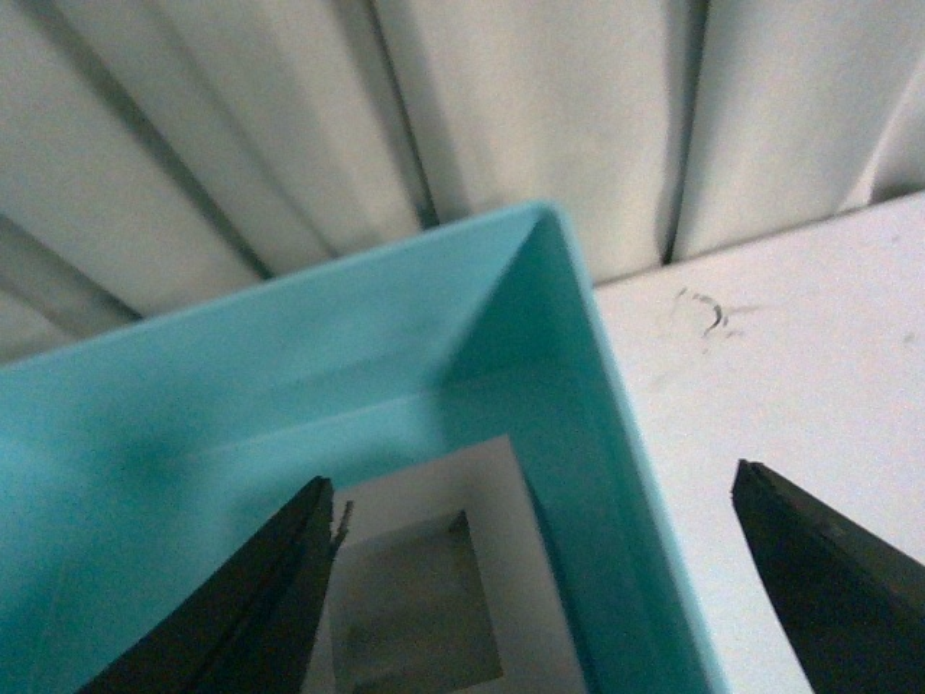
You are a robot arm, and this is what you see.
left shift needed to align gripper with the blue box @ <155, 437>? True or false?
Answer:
True.
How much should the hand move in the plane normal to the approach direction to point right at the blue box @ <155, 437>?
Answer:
It's 18.2 cm left and 13.2 cm down.
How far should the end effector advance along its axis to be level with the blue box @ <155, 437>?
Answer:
17.9 cm ahead.
